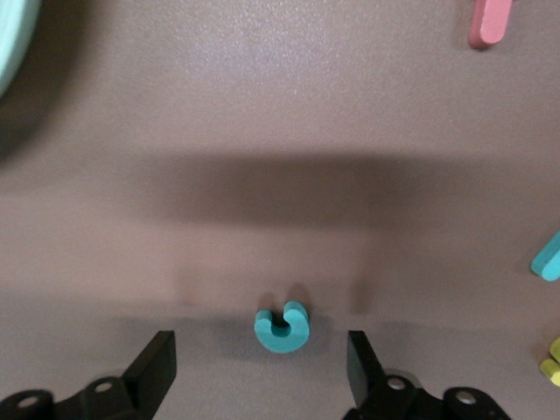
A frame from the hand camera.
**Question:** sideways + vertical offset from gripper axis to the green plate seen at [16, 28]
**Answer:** Left: 6.8 cm, then up: 12.2 cm.

